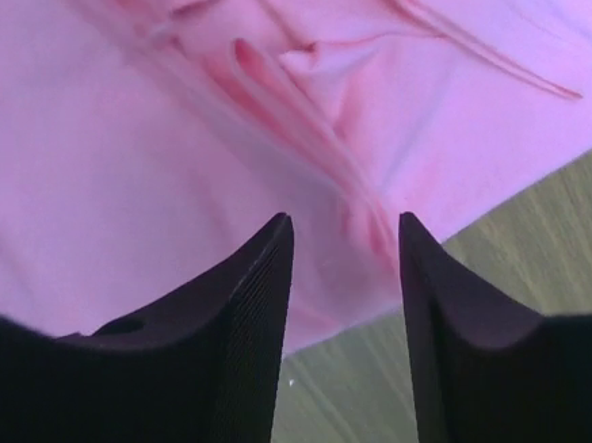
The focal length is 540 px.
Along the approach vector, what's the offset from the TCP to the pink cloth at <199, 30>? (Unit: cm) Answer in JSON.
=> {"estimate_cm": 6.4}
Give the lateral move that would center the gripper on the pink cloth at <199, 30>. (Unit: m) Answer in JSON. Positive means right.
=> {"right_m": -0.048}
